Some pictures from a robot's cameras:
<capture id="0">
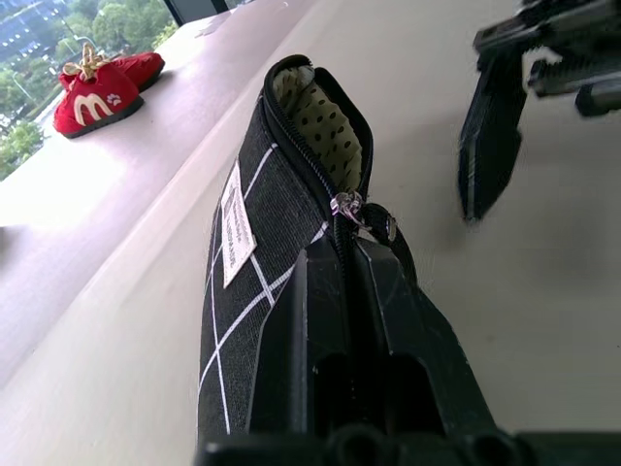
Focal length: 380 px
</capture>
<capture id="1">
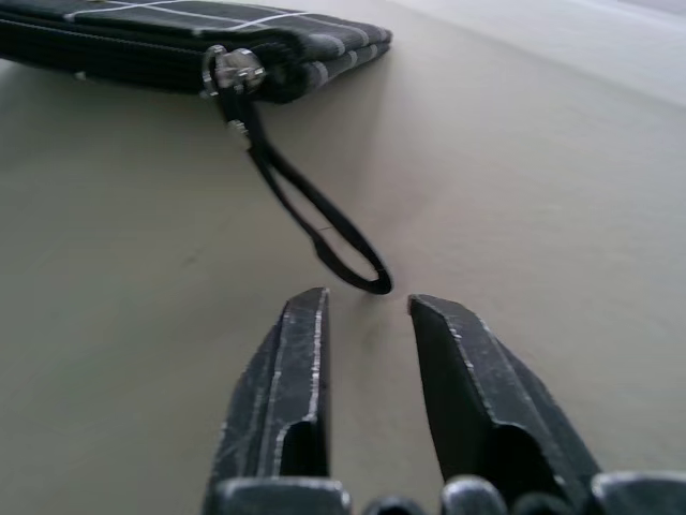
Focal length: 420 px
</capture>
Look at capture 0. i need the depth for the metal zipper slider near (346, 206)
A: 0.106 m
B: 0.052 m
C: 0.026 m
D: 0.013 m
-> A
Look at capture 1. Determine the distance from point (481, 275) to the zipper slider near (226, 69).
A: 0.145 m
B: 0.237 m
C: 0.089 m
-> C
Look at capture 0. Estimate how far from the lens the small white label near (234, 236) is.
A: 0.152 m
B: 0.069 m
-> A
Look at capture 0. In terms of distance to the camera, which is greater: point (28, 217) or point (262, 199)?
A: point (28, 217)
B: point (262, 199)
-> A
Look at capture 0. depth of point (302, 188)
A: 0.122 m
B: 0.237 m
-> A
